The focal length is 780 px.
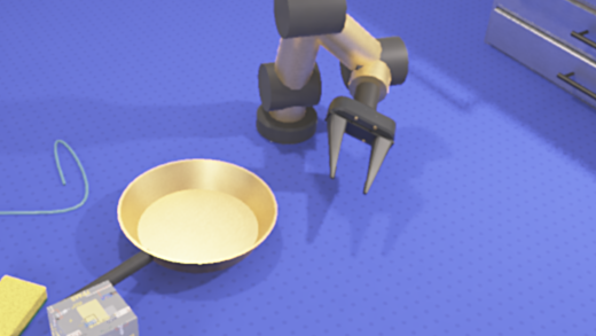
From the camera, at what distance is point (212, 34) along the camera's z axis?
1706 millimetres

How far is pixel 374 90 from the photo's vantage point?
1290 millimetres

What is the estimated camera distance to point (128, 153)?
1.352 metres

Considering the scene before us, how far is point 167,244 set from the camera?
1.172 metres

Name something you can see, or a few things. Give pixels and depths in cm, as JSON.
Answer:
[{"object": "pan", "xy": [193, 218], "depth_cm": 122.3}]

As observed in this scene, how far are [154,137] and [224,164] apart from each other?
0.189 m

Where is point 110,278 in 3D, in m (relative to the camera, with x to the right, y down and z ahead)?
(-0.251, 0.147, 1.036)

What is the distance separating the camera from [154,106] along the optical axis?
4.831 feet

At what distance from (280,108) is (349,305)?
411mm

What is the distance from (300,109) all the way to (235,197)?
0.221 metres

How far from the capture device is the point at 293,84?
1336 millimetres

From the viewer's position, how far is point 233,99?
151.0cm

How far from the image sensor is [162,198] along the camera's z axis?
1255 mm

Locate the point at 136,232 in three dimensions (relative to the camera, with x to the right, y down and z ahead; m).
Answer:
(-0.246, 0.098, 1.185)

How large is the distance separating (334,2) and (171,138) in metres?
0.394
